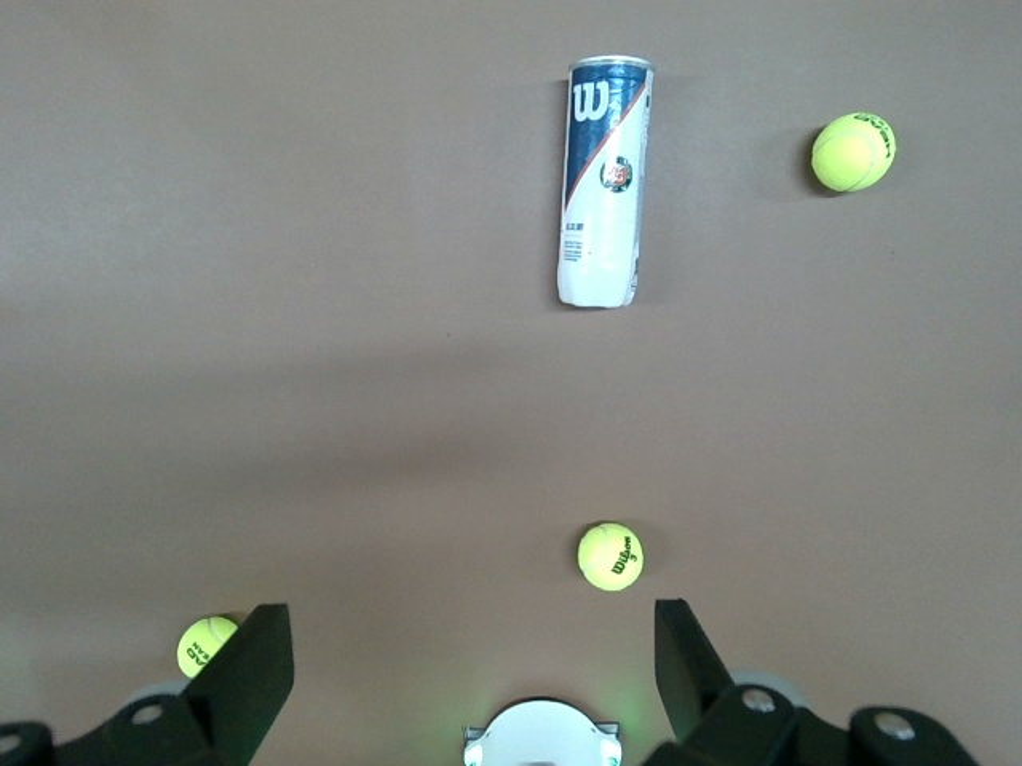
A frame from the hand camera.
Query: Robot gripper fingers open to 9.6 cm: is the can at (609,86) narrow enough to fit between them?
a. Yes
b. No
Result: a
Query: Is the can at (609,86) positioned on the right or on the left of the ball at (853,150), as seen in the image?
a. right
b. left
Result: b
